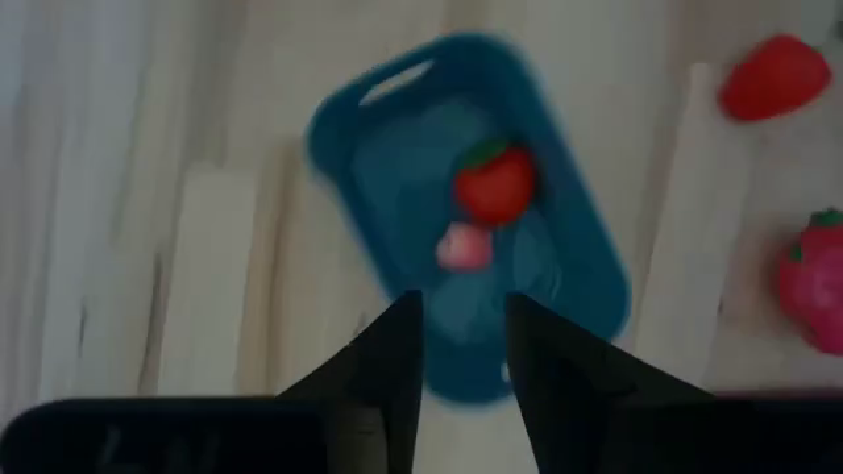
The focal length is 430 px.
How wide is the small pink round toy fruit near (464,249) where the fingers would close on it? In centimeters, please. Leave out the unit.

3

How far from the camera would you say the small pink round toy fruit near (464,249) is? In centimeters, please. Leave out the unit.

22

Need depth of the blue container from the camera. In centimeters, please. Leave out the unit.

24

